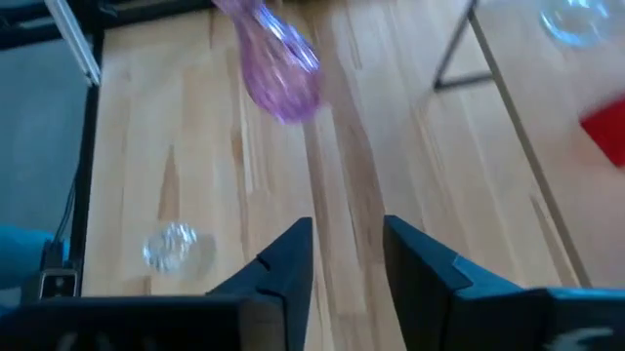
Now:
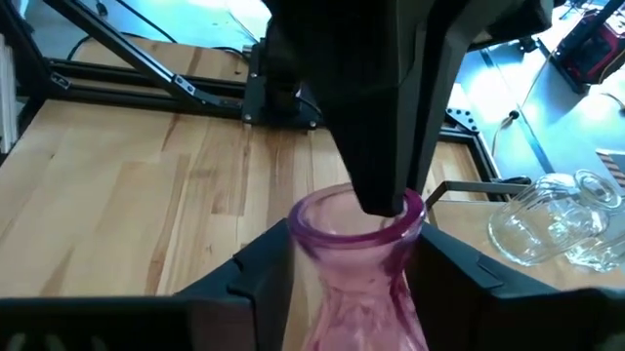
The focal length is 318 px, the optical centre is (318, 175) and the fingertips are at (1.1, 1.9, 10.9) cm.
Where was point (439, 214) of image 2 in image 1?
[484, 21]
